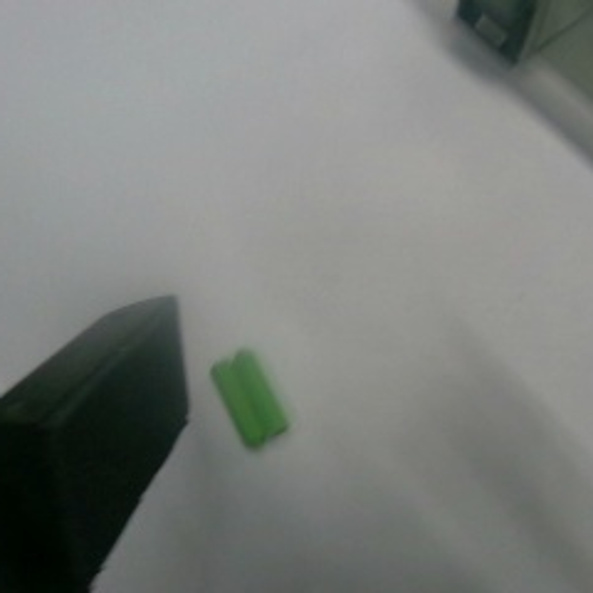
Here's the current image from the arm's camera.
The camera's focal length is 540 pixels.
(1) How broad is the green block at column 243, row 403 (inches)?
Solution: 0.5 inches
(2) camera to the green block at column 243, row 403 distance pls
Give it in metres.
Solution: 0.146 metres
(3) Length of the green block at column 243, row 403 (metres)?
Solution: 0.026 metres
